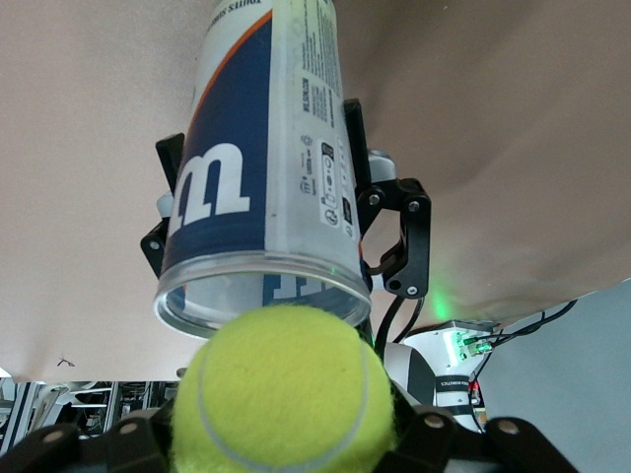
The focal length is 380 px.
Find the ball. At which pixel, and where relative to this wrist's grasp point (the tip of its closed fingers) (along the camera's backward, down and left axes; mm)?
(284,391), offset (57, -17, -1)

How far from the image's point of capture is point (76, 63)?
0.873 feet

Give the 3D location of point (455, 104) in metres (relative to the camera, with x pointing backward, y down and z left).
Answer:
(-0.326, -0.114, -0.118)

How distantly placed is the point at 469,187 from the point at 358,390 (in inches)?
14.56

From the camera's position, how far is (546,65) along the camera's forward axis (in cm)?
29.6

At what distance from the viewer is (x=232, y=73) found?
16.2cm

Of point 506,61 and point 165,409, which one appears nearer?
point 165,409

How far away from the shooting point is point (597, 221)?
1.682 ft

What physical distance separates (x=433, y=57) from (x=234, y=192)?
224mm

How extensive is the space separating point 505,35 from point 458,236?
295mm

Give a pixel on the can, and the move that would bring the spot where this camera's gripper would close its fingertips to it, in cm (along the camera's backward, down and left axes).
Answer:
(267, 159), offset (2.5, -8.8, 0.7)

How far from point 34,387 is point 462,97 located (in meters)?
1.440

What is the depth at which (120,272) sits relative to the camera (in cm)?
54.7

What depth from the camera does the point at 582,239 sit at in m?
0.557

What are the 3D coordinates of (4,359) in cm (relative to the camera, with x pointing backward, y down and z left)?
(-90.8, 29.1, 75.3)

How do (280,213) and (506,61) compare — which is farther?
(506,61)

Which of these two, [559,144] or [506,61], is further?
[559,144]

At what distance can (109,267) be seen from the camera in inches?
20.86

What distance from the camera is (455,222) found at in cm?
49.1
